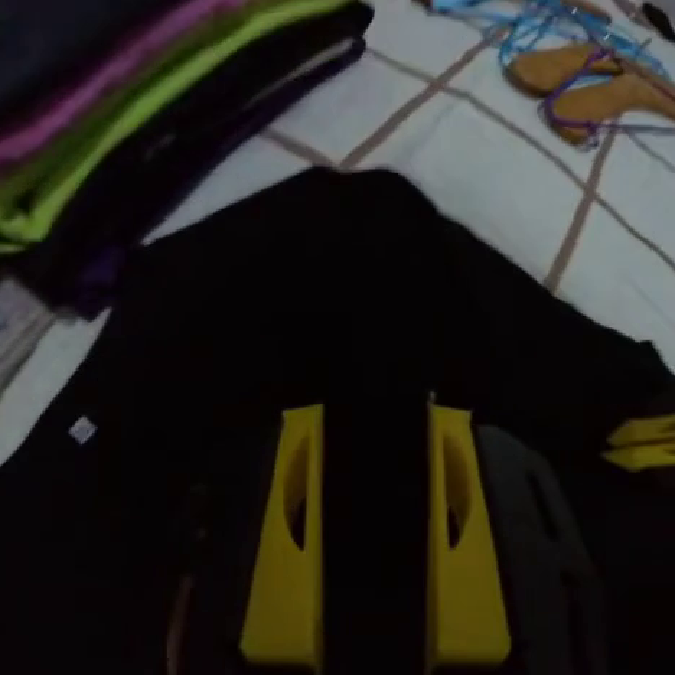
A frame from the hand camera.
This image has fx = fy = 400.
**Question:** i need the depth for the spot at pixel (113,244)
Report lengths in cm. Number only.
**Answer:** 28.4

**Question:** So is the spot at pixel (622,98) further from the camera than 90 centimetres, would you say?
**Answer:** No.

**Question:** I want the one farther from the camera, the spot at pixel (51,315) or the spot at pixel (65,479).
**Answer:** spot at pixel (51,315)

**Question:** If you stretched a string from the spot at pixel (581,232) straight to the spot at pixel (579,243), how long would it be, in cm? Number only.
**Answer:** 1.8

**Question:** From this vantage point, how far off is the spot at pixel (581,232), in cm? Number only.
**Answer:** 39.9

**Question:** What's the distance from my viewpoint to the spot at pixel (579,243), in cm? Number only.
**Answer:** 39.2

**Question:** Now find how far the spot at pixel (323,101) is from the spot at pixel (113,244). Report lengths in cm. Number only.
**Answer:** 28.4

